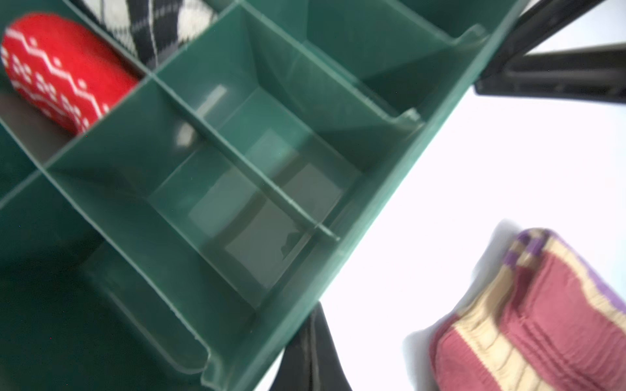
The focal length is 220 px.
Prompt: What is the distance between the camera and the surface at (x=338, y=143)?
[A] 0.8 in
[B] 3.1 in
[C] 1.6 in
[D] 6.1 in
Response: [D]

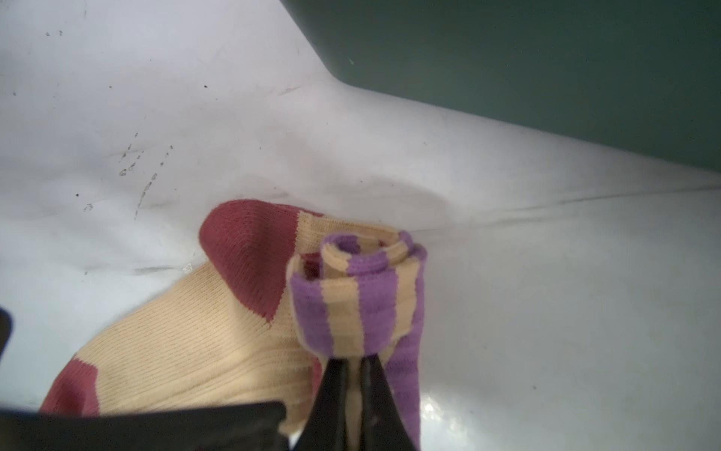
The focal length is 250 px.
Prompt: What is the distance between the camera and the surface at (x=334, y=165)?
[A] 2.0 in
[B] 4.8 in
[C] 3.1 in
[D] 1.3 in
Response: [B]

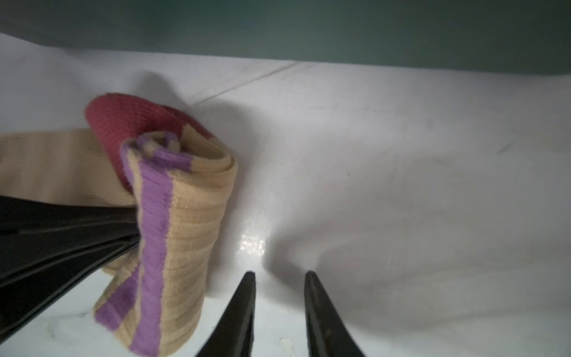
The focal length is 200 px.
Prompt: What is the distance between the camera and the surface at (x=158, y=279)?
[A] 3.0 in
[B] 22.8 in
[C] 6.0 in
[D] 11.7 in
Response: [A]

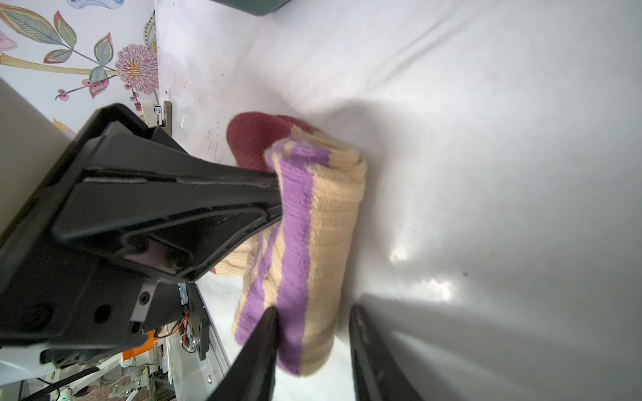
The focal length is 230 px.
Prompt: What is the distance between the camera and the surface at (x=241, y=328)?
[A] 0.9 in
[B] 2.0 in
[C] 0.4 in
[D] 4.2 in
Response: [D]

